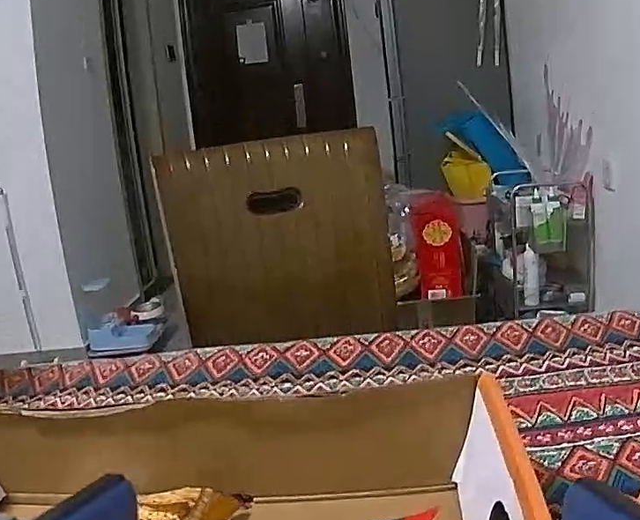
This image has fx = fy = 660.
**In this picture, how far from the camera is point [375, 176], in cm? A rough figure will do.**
115 centimeters

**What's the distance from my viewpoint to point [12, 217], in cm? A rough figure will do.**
267 centimeters

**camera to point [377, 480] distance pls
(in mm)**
346 millimeters

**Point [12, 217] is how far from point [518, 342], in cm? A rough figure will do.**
263 centimeters

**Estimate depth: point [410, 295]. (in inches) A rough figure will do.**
70 inches

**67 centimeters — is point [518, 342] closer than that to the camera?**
yes

